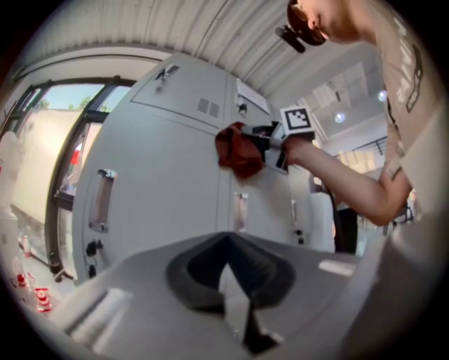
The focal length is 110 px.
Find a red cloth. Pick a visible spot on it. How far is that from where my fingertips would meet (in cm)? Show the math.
Where the fingertips would meet: at (233, 229), depth ≈ 11.0 cm
Red cloth: at (237, 154), depth ≈ 24.9 cm
Ahead = object depth - fingertip depth = 24.9 - 11.0 = 13.9 cm
Right of the fingertips ≈ 2.0 cm
Down from the fingertips ≈ -11.6 cm
Total distance = √(ahead² + right² + down²) = √(13.9² + 2.0² + (-11.6)²) = 18.2 cm
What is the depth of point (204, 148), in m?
0.25
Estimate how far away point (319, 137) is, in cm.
463.9
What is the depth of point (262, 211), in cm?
29.6
